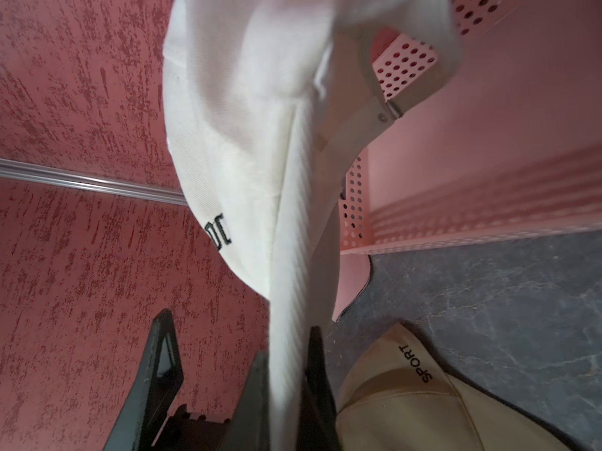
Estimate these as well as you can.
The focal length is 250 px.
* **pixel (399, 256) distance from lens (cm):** 40.1
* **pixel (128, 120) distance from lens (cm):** 47.4
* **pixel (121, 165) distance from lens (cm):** 61.0
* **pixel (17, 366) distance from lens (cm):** 48.8
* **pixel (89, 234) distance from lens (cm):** 62.0
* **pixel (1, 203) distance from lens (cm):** 54.8
